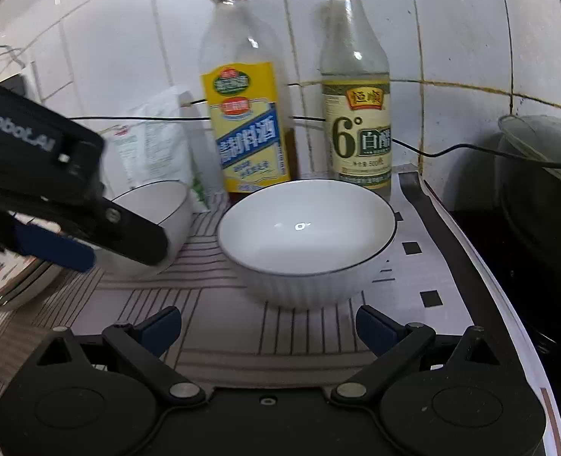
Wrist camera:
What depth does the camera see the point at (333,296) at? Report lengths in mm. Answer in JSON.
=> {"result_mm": 161}
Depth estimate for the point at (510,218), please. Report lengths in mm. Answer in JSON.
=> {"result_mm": 214}
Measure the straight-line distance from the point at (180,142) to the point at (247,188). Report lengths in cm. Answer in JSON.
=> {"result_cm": 10.3}
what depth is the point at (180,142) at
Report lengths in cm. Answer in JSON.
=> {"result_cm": 30.9}
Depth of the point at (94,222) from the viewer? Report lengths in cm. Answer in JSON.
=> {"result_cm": 8.0}
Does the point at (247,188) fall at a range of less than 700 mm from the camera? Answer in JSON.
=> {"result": true}
